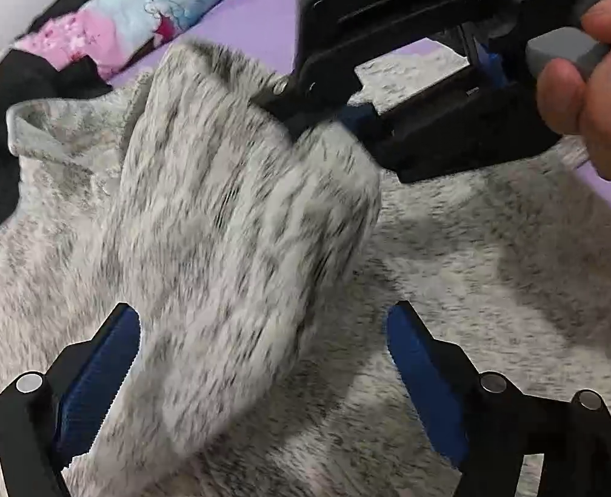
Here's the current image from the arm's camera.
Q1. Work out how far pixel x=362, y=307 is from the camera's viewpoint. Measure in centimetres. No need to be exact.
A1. That's 19 cm.

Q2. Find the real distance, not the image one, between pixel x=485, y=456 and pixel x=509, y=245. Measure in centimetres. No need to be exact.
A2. Approximately 16 cm.

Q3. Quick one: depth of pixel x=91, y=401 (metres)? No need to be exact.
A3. 0.08 m from the camera.

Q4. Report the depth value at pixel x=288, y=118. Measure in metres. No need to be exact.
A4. That's 0.12 m.

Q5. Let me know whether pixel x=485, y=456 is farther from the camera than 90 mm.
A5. Nope

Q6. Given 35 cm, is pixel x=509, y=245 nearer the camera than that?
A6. Yep

